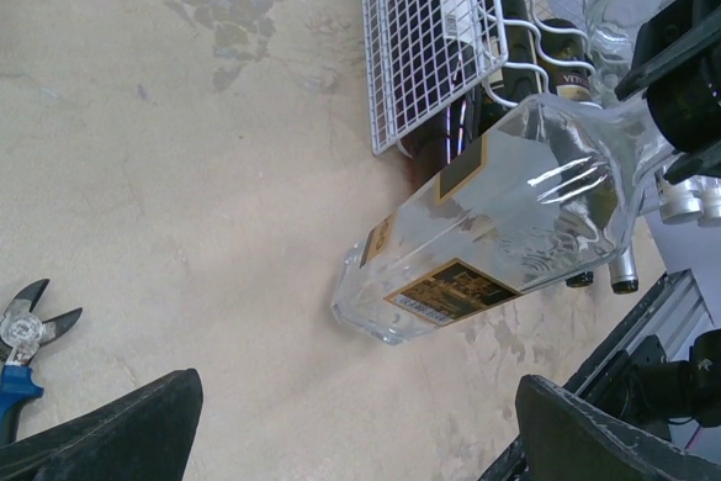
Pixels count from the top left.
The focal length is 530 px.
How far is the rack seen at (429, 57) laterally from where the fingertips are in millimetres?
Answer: 43 mm right
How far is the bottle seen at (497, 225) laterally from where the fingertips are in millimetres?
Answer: 58 mm right
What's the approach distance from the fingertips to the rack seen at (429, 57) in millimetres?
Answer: ~337 mm
